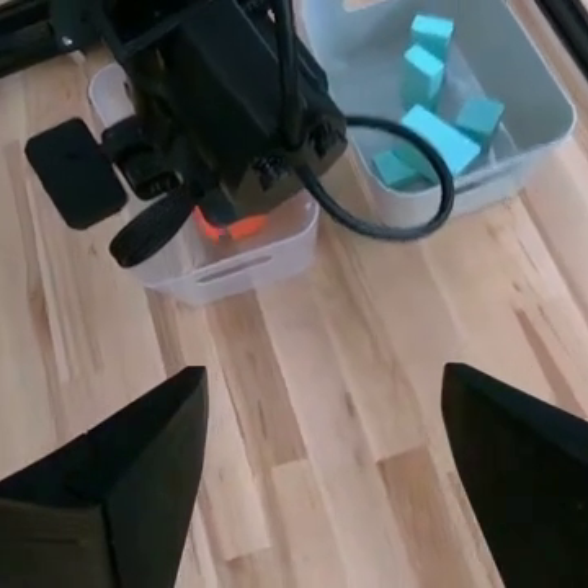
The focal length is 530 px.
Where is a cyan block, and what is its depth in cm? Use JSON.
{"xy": [425, 67], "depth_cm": 39.6}
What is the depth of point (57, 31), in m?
0.514
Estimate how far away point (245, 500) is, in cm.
38.5
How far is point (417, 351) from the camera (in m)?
0.398
